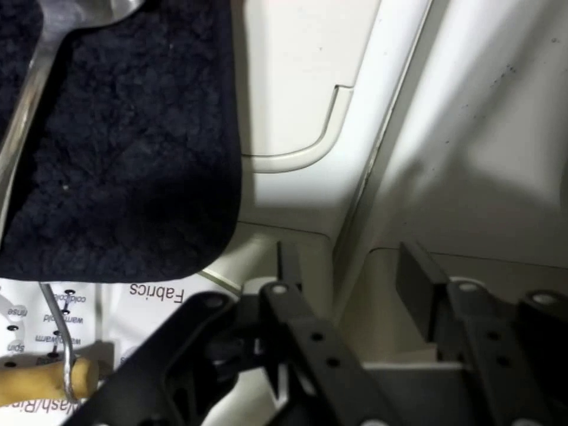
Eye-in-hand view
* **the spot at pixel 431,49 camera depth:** 26 cm
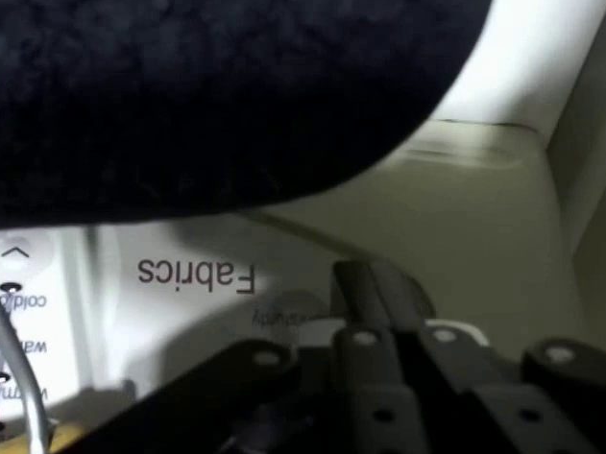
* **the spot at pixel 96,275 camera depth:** 19 cm
